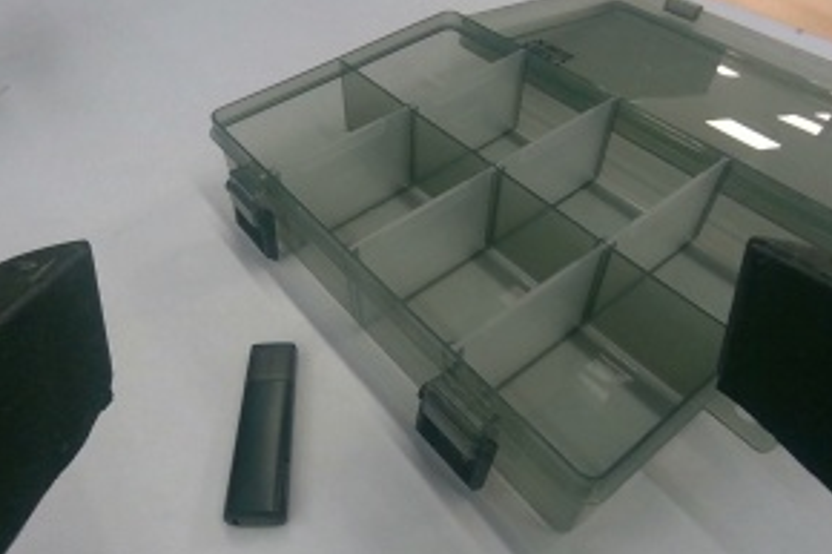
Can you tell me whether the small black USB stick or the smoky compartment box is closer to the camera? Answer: the small black USB stick
